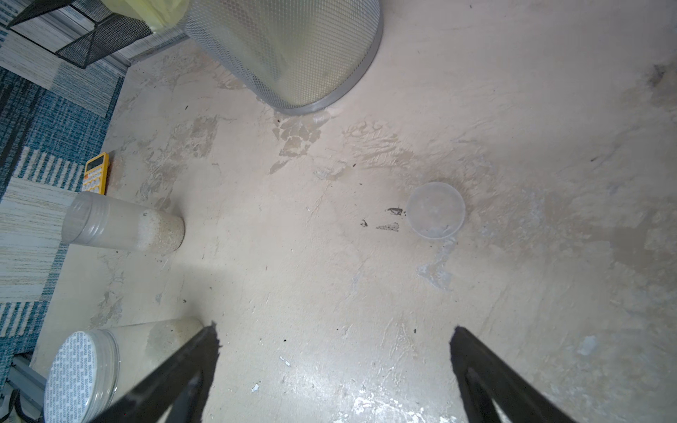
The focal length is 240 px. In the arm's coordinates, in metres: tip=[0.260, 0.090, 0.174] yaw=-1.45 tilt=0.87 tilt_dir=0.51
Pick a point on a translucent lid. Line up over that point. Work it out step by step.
Translucent lid: at (69, 388)
Spot straight below the gripper: (402, 315)
Offset right in the picture ≈ -0.293 m
Offset up in the picture ≈ -0.062 m
Picture right, in the arm's axes = (cos(yaw), sin(yaw)) = (cos(-1.45), sin(-1.45)) = (0.121, -0.993)
Picture up, in the arm's axes = (-sin(yaw), cos(yaw)) = (0.993, 0.121)
Move = offset right × picture right + offset up × picture up = -0.293 × (0.121, -0.993) + (-0.062) × (0.993, 0.121) = (-0.097, 0.283) m
New position = tip + move = (0.260, 0.090) + (-0.097, 0.283) = (0.163, 0.373) m
Length of the move = √((-0.097)² + 0.283²) = 0.299 m
Lined up to begin with (within 0.02 m)? 0.299 ≥ 0.02, so no
